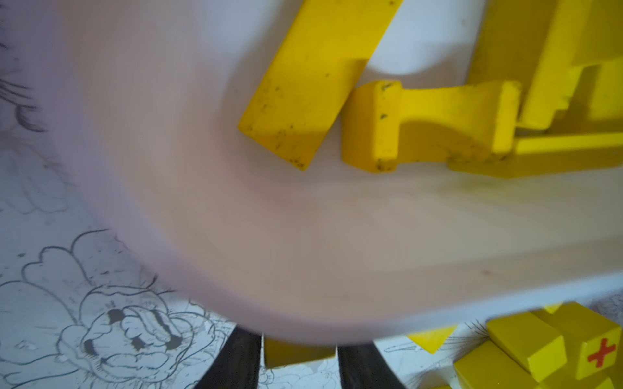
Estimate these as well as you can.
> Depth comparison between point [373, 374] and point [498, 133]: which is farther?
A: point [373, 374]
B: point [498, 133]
B
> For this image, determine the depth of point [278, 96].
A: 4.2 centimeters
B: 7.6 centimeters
B
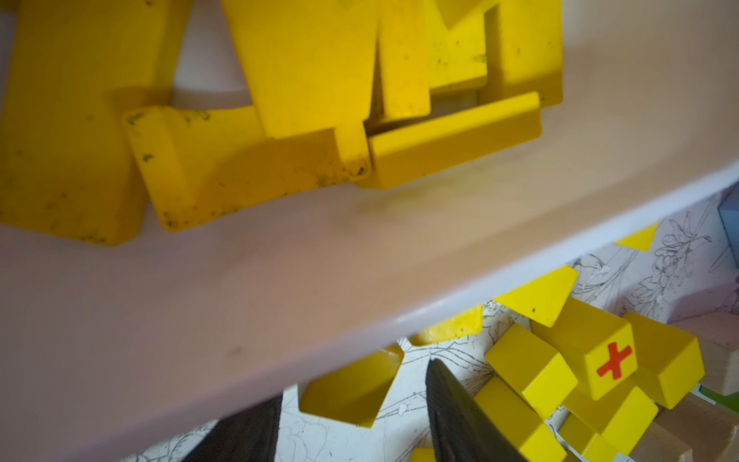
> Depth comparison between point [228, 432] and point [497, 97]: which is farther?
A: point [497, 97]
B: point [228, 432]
A
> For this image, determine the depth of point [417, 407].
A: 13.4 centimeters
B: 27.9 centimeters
A
